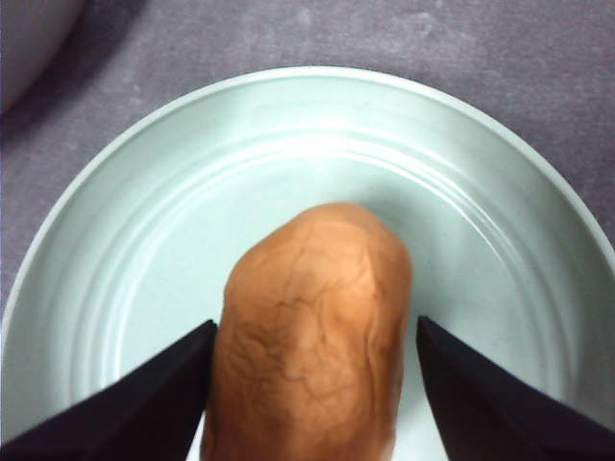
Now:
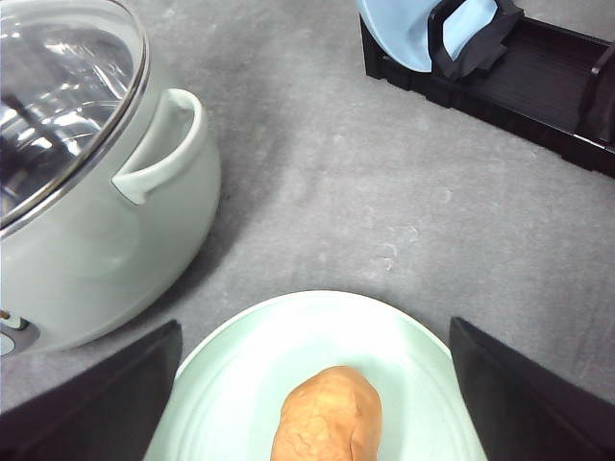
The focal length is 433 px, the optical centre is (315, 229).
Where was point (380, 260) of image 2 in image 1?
[410, 18]
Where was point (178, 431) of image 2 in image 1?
[67, 312]
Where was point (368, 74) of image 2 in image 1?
out of view
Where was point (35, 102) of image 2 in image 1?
out of view
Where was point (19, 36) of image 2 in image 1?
out of view
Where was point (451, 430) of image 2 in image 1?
[533, 306]
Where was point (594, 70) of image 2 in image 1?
out of view
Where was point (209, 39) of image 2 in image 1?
out of view
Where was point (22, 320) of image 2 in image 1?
out of view
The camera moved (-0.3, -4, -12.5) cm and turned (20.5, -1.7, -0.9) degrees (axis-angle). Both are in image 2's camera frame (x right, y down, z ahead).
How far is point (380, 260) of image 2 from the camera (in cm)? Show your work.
Same point in image 1: (410, 18)
Lens distortion: small
Corrected for the turn = (410, 18) rotated by (-20.5, 1.7, 0.9) degrees = (416, 188)
Parallax in y = 188 − 260 = -72 px
Pixels from centre = 188 − 229 = -41 px
Depth = (focal length × move down − pixels from centre × move ahead) ÷ parallax = (433 × (-4) − (-41) × (-12.5)) ÷ (-72) = (-1732 − 512.5) ÷ (-72) = -2244.5 ÷ (-72) = 31.2 cm
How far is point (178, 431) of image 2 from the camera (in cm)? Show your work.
Same point in image 1: (67, 312)
Lens distortion: small
Corrected for the turn = (67, 312) rotated by (-20.5, 1.7, 0.9) degrees = (47, 485)
Parallax in x = 47 − 178 = -131 px
Pixels from centre = 47 − 315 = -268 px
Depth = (focal length × move right − pixels from centre × move ahead) ÷ parallax = (433 × (-0.3) − (-268) × (-12.5)) ÷ (-131) = (-129.9 − 3350) ÷ (-131) = -3479.9 ÷ (-131) = 26.6 cm
